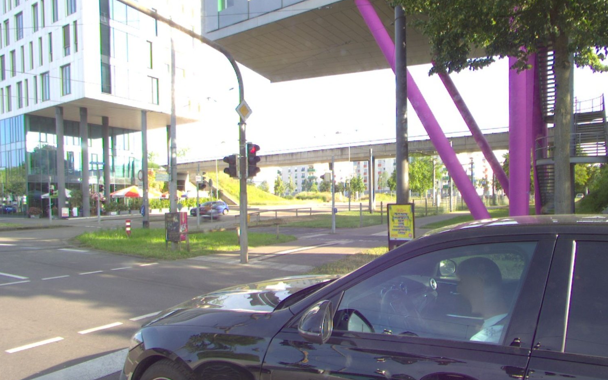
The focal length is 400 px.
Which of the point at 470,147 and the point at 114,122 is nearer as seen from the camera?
the point at 470,147

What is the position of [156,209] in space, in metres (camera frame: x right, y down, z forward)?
(-16.81, 2.24, 47.13)

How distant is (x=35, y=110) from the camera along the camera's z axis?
43692 mm

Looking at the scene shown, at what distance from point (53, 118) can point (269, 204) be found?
30.1m

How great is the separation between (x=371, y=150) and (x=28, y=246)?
1203 inches

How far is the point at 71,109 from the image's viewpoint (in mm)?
42966

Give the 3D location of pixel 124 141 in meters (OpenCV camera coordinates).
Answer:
(-23.11, -5.91, 53.67)

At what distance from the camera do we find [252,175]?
10306 millimetres

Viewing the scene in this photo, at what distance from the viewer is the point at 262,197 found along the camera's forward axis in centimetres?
7446

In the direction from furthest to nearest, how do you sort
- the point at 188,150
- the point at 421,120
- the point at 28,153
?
the point at 188,150, the point at 28,153, the point at 421,120

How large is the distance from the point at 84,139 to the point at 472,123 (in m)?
36.7

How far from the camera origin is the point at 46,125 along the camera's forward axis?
46565 mm

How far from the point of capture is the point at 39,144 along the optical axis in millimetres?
45910

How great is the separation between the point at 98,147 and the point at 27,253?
42525 millimetres

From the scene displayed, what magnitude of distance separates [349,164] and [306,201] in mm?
30136

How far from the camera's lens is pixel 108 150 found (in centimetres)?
4628

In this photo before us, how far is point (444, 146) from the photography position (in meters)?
19.0

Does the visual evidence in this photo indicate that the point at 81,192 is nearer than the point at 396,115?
No

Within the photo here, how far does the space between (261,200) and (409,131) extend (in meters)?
56.9

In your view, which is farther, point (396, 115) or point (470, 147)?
point (470, 147)

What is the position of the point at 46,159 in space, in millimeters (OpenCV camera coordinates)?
(-28387, -3190, 46473)

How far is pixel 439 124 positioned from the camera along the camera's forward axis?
19559 millimetres

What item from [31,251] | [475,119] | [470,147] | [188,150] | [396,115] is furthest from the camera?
[188,150]
